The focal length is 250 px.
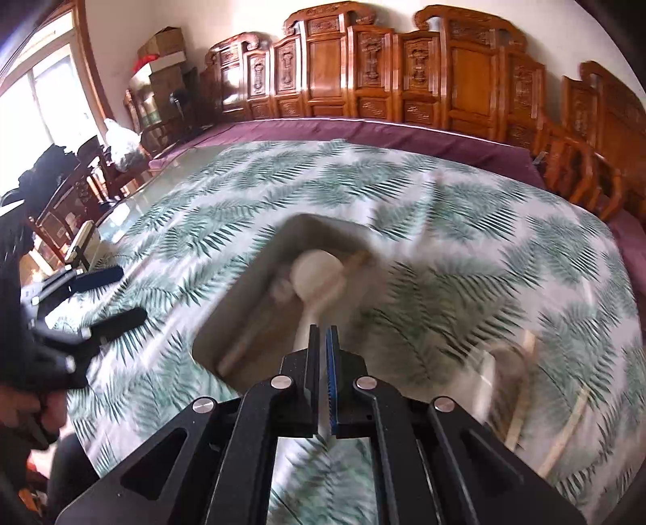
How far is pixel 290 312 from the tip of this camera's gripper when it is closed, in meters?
0.147

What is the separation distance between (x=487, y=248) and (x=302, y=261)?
0.838 ft

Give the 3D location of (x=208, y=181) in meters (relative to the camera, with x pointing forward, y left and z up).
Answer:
(0.537, 0.276, 0.223)

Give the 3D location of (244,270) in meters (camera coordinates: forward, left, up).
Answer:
(0.253, 0.081, 0.003)

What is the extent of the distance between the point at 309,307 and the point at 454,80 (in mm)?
1132

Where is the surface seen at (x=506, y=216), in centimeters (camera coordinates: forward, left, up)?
(32.6, -31.3, 9.5)

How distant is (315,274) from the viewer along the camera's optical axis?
10.67 inches

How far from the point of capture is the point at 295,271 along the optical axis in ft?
0.908

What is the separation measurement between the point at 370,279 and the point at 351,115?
3.622 feet

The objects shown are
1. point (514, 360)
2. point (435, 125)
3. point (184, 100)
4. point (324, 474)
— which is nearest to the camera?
point (324, 474)

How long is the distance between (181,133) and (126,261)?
1.449m

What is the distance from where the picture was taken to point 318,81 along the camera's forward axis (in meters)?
1.006

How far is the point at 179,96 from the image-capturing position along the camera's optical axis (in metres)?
1.152

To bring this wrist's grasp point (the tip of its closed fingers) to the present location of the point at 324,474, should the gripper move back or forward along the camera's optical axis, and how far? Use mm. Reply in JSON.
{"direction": "forward", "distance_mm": 33}

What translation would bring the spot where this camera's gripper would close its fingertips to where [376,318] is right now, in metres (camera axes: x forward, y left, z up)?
(0.127, -0.058, -0.011)

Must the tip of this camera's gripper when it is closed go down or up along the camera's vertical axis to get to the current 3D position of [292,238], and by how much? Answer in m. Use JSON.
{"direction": "up", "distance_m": 0.079}

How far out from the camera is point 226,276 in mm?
325

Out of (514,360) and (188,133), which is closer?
(514,360)

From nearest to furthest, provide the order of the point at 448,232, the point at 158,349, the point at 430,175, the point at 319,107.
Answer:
the point at 158,349, the point at 448,232, the point at 430,175, the point at 319,107

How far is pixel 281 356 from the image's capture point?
0.241m

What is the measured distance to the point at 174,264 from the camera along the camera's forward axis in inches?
14.22

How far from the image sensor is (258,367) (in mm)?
236

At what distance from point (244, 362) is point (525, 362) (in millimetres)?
304

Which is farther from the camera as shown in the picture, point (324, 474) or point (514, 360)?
point (514, 360)

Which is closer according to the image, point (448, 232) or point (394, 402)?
point (394, 402)

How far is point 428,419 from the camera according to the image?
62mm

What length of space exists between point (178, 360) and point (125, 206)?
64.0cm
